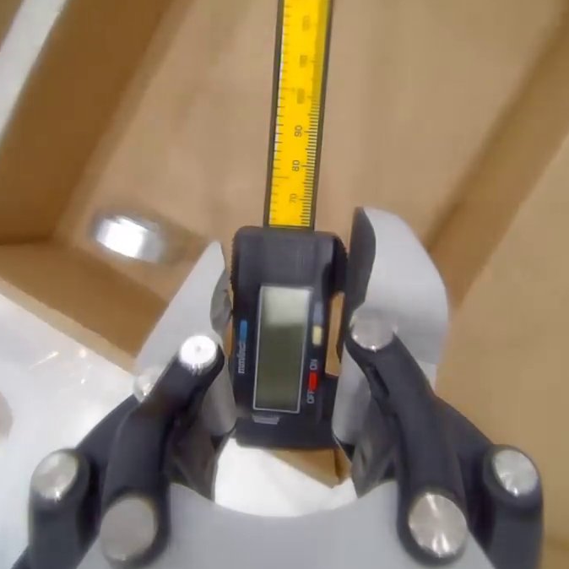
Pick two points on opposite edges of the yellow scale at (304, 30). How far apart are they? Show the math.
True size: about 1.4 cm
Opposite edges: (279, 29), (328, 32)
Size in pixels = sqrt((328 - 279)^2 + (32 - 29)^2) = 49 px
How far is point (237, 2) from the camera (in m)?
0.23
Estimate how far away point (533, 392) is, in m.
0.19
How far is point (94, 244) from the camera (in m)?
0.24
